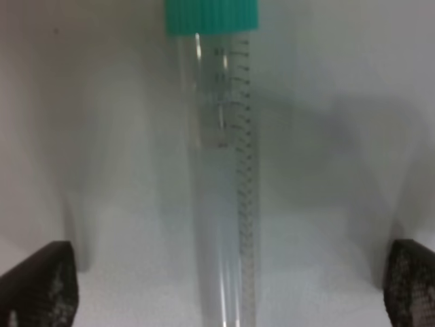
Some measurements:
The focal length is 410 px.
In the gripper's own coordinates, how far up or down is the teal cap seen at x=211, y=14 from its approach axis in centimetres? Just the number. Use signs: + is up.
6.8
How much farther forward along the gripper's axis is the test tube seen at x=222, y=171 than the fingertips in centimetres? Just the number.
1.8
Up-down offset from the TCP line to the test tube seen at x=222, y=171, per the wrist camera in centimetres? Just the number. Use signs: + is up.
2.3
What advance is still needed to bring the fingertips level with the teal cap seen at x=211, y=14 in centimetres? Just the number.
1.3
